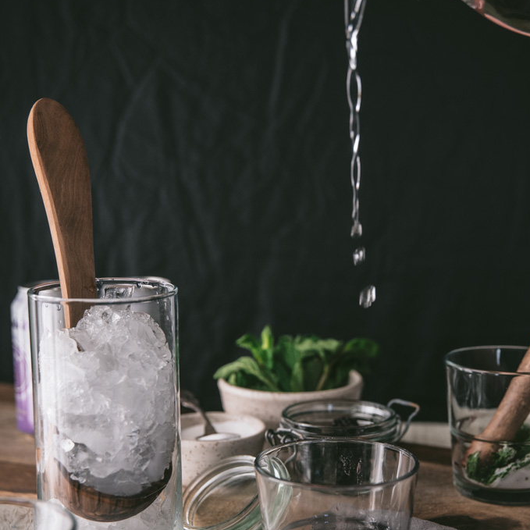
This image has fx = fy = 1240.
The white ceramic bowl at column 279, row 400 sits thirty-six inches from the camera.
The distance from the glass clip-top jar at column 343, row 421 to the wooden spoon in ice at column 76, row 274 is eleven inches.
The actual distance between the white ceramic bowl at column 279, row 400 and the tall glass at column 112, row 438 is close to twelve inches.
